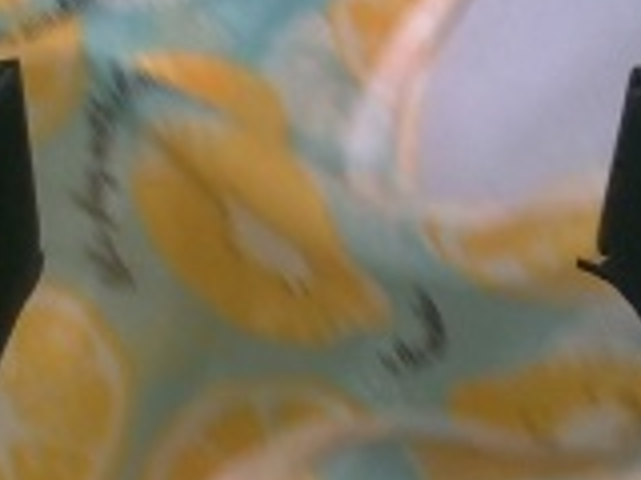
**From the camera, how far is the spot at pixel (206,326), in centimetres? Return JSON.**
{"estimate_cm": 15.3}

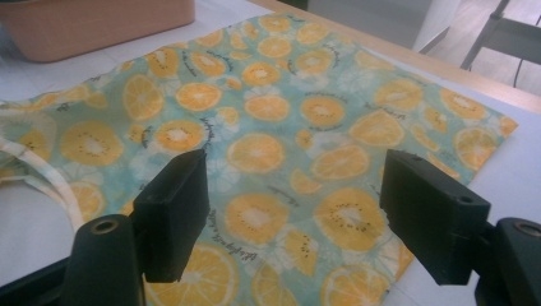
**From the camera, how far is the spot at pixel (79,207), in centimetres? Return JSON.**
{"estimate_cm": 20.1}

